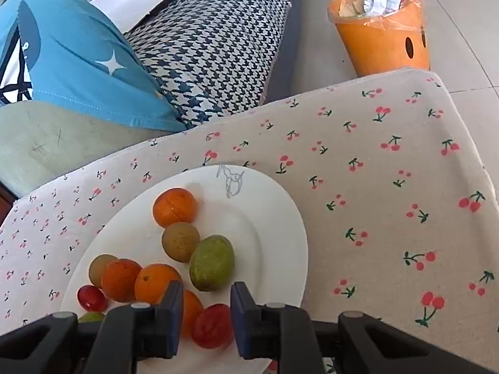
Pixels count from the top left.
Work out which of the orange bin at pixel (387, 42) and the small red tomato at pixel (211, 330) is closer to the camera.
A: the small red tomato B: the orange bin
A
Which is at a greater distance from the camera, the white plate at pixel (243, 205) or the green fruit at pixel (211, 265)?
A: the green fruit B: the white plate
B
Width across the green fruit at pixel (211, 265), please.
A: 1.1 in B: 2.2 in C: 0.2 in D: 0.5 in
A
